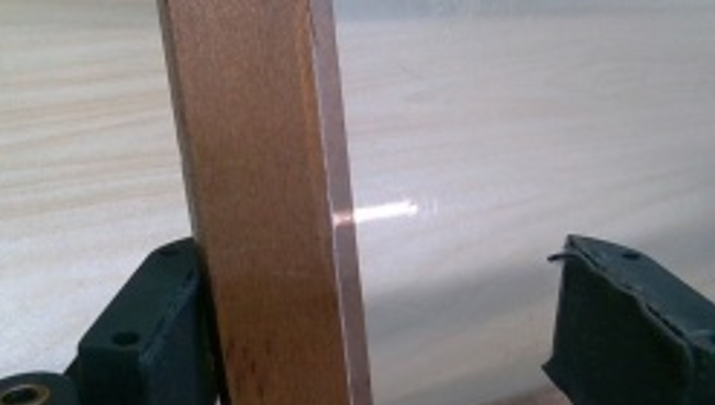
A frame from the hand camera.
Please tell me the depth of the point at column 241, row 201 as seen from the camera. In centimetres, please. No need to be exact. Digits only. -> 8
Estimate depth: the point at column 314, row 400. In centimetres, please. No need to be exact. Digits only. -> 8
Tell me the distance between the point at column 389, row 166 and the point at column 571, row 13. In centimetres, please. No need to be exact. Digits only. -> 16
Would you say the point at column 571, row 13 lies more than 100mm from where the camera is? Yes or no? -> Yes.
